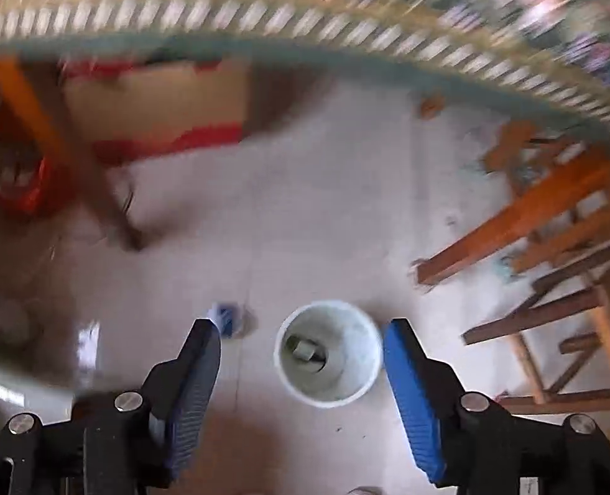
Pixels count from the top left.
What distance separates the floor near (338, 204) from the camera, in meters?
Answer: The camera is 0.888 meters from the floor near (338, 204).
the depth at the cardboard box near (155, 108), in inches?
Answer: Roughly 27.4 inches.
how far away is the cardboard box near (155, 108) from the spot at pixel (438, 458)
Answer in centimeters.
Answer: It comes to 77.9 centimeters.
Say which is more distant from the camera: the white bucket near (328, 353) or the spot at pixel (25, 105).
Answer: Farther: the white bucket near (328, 353)
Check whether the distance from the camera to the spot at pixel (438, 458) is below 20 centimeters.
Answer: Yes.
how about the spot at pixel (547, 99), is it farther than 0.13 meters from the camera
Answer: Yes.
